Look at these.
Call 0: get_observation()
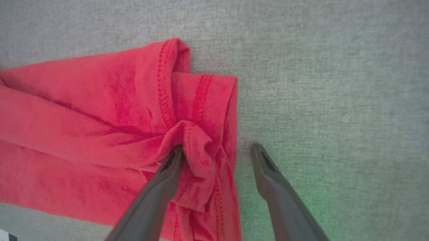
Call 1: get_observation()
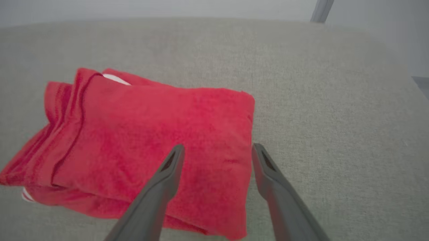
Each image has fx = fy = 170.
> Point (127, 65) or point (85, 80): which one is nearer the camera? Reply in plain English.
The nearer one is point (85, 80).
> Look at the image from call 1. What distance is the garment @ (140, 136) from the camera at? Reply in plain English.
Estimated at 15 cm.
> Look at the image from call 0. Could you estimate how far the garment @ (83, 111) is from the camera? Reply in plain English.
It's about 11 cm away.
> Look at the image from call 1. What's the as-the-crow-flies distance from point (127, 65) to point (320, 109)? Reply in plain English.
Roughly 28 cm in a straight line.
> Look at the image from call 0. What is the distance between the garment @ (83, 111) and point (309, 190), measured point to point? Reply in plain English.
15 cm or so.
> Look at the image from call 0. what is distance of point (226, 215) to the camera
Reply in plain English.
10 cm from the camera.
